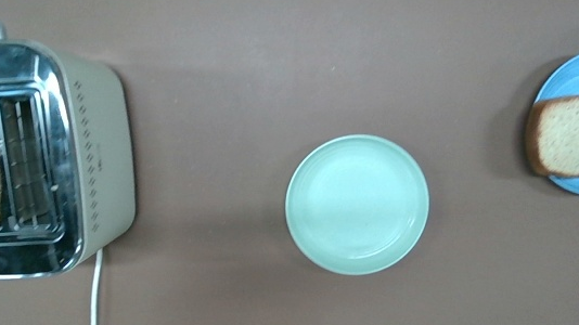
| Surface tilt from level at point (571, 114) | 9° |
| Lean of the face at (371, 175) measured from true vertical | 88° |
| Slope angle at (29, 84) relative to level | 5° |
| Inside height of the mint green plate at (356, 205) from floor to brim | 1.4 cm |
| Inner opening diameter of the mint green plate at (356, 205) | 18.7 cm |
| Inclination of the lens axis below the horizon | 84° |
